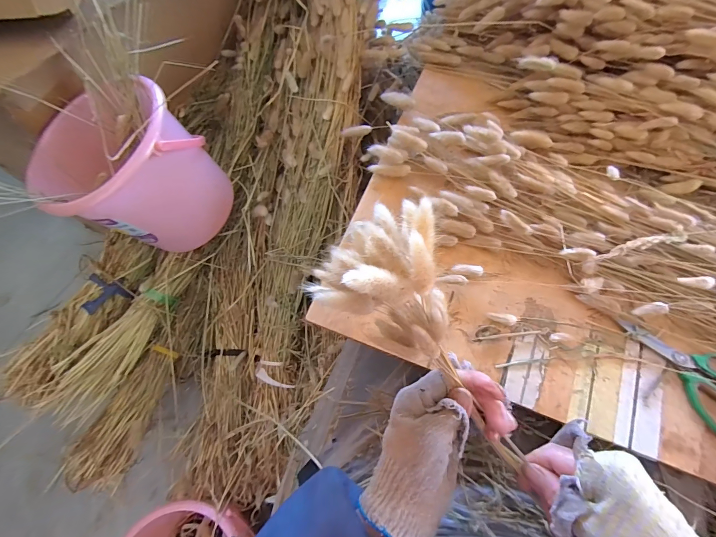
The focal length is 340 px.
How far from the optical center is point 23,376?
602 mm

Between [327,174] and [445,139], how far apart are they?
217 mm

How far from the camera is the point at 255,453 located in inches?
23.19

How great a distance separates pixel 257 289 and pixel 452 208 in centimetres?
40.8

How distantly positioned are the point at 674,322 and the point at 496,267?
7.48 inches

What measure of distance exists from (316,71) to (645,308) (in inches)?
24.83

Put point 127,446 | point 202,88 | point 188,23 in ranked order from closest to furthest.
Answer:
point 127,446 → point 188,23 → point 202,88

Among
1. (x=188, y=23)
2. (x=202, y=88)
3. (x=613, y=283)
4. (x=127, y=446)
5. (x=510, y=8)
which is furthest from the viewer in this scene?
(x=202, y=88)

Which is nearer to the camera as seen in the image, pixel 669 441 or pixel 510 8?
pixel 669 441

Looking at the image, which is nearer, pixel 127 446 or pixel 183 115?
pixel 127 446

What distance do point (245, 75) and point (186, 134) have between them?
22.5cm

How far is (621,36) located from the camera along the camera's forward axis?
42.4 centimetres

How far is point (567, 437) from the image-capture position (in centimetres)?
27.1

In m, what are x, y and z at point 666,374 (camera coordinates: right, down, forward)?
(0.320, 0.110, 0.352)

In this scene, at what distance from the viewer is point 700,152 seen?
1.320 ft

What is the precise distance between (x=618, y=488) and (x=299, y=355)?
468mm

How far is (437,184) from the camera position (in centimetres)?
46.6

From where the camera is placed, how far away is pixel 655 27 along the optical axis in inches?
16.47

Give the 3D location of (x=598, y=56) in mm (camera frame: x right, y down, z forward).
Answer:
(314, -276, 442)

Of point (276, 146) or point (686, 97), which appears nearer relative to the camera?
point (686, 97)

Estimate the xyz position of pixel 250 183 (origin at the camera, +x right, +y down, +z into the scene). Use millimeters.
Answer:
(-209, -164, 660)

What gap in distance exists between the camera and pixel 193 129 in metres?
0.690

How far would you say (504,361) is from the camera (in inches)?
14.48
